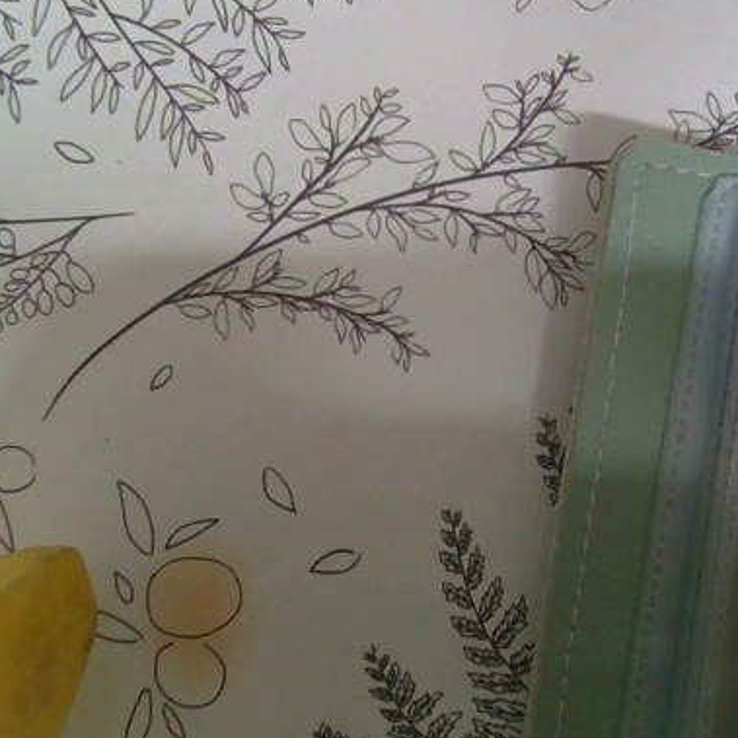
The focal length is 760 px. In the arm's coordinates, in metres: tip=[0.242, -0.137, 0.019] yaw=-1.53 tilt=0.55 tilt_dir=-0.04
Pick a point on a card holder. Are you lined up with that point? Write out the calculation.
Card holder: pixel (631, 476)
Spot straight below the gripper: (464, 560)
Offset right in the image: about 0.022 m
Offset up in the image: about 0.011 m
Image right, in the arm's axes = (cos(yaw), sin(yaw)) = (cos(-1.53), sin(-1.53)) = (0.041, -0.999)
Image up, in the arm's axes = (-sin(yaw), cos(yaw)) = (0.999, 0.041)
Move = offset right * image right + offset up * image up = 0.022 * (0.041, -0.999) + 0.011 * (0.999, 0.041) = (0.012, -0.022) m
Target = tip + move = (0.242, -0.137) + (0.012, -0.022) = (0.254, -0.159) m
Distance to move = sqrt(0.012^2 + (-0.022)^2) = 0.025 m
Lined up (within 0.02 m)? 0.025 >= 0.02, so no
